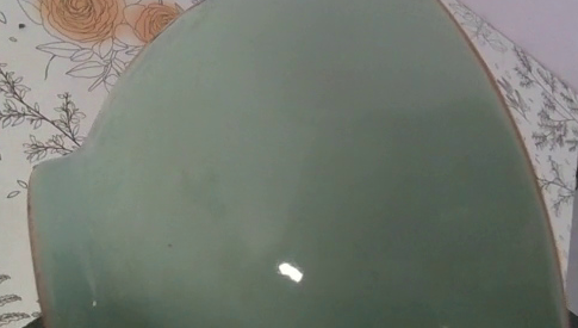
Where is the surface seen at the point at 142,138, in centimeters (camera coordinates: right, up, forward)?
(-2.2, 0.4, 7.6)

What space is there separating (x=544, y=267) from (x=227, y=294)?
0.044 metres

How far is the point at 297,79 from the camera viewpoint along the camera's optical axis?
0.075 metres

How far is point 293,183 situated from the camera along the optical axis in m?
0.071

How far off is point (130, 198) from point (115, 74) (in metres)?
0.187

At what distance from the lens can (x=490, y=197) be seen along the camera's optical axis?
0.072 metres

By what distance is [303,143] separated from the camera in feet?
0.235

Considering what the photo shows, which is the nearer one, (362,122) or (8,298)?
(362,122)

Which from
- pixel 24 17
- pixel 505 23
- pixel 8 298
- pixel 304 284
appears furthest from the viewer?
pixel 505 23

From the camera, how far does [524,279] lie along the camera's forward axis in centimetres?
7.1

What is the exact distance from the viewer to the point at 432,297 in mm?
69

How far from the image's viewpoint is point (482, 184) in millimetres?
72

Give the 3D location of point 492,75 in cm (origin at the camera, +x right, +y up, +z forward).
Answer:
(15.3, 6.7, 38.9)

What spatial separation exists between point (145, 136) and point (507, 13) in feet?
1.238

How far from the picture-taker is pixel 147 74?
82 millimetres

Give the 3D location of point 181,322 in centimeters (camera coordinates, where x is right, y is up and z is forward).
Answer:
(-1.5, -2.2, 7.0)

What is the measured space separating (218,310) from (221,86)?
0.032 meters

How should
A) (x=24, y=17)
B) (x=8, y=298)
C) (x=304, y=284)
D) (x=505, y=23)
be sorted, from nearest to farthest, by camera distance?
(x=304, y=284)
(x=8, y=298)
(x=24, y=17)
(x=505, y=23)

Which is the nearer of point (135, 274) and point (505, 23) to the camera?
point (135, 274)

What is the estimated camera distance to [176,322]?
7.0cm

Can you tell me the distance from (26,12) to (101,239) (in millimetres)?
198

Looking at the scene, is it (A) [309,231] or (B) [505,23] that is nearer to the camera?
(A) [309,231]
